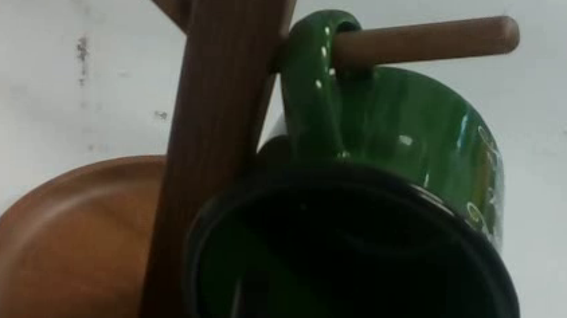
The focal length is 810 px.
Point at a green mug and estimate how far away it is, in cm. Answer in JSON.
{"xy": [405, 289], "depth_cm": 25.5}
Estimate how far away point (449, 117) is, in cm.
23.5
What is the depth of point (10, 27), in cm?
42.8
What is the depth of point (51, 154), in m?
0.37
